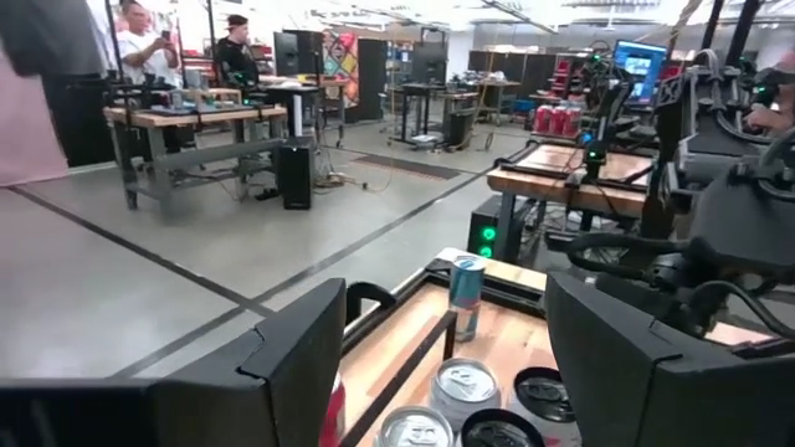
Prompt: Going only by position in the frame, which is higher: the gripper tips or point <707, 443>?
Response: The gripper tips are higher in the frame.

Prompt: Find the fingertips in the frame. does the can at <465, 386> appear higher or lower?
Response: In the frame, the can at <465, 386> appears lower than the fingertips.

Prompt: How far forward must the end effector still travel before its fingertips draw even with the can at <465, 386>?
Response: The remaining forward travel before the fingers are even with the can at <465, 386> is 186 millimetres.

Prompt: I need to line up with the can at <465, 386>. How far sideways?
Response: Laterally, the can at <465, 386> lies away from the gripper tips by 46 millimetres right.

